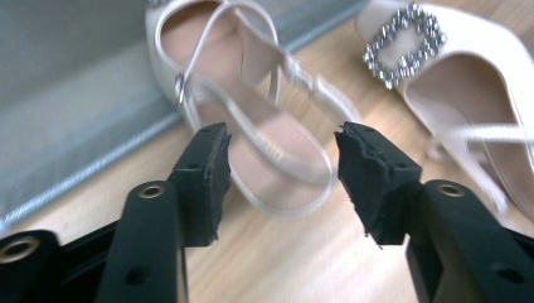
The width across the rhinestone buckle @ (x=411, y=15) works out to 0.041 m.
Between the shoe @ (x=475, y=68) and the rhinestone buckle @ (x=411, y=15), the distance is 0.068 m.
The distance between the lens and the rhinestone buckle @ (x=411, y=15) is 0.193 m.
